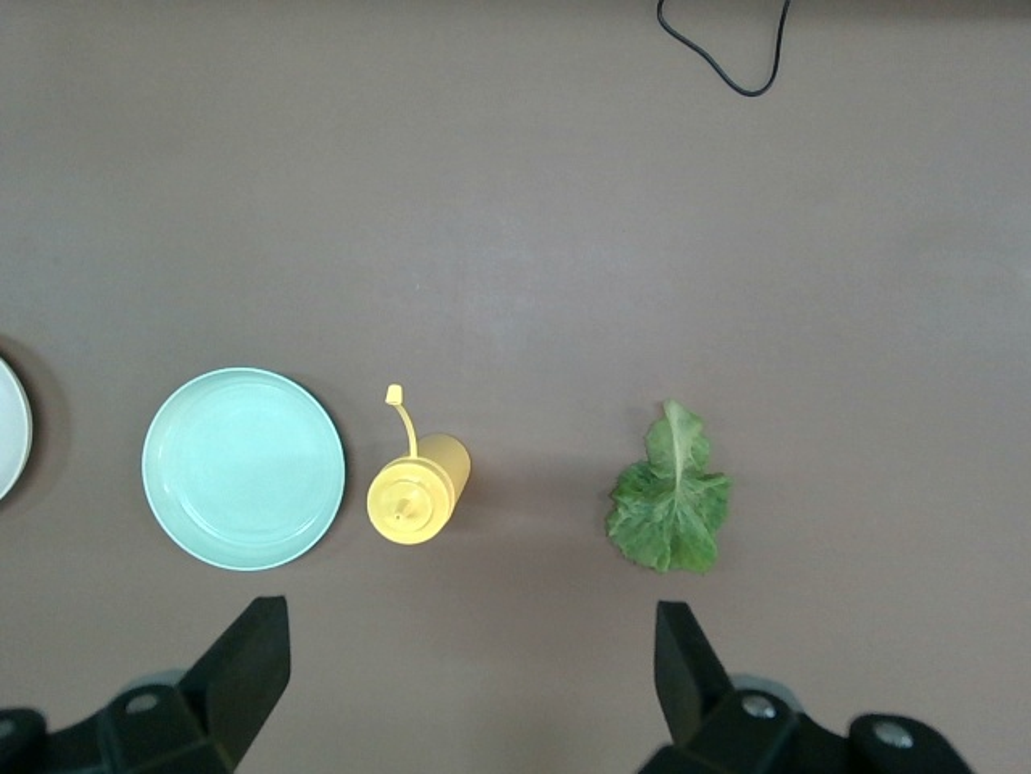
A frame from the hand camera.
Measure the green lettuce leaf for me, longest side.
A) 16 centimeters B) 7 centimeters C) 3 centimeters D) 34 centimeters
A
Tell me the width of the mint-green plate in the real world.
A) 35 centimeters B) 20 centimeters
B
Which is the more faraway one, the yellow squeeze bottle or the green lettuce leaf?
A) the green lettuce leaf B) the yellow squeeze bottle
A
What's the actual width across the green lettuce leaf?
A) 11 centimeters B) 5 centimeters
A
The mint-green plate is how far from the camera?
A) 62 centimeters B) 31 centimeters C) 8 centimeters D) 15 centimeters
A
